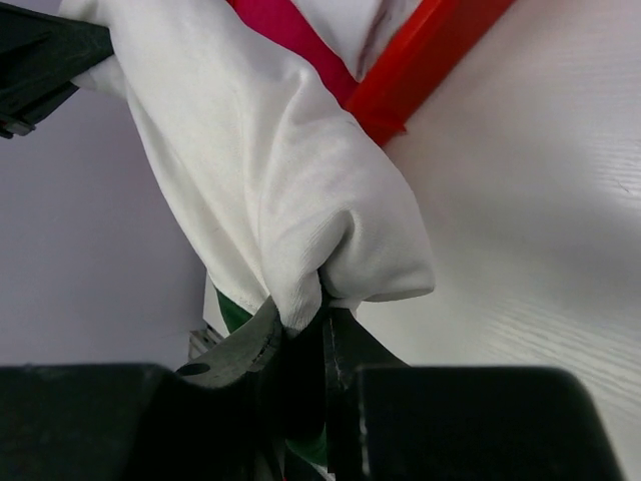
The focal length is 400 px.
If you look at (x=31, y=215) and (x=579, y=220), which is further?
(x=31, y=215)

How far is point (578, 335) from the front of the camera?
236 mm

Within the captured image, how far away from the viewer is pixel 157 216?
24.37 inches

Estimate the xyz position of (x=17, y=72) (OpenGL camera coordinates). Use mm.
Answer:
(-175, 98, -225)

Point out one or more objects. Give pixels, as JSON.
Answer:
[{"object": "green strip", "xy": [231, 312]}]

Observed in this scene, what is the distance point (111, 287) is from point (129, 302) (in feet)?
0.128

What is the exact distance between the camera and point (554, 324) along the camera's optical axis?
0.247 metres

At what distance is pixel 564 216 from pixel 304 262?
0.207 metres

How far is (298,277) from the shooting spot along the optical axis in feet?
0.343

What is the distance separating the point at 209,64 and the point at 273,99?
0.144 ft

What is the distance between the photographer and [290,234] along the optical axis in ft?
0.360

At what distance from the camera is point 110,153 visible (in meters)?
0.556

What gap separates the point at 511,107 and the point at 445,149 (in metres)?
0.056

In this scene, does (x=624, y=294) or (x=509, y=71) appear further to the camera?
(x=509, y=71)

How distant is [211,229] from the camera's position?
0.164 m

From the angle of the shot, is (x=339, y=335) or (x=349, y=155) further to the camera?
(x=349, y=155)

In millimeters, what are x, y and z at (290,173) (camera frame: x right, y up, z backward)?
(-10, 22, -126)

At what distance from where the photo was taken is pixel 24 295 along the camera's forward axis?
21.14 inches
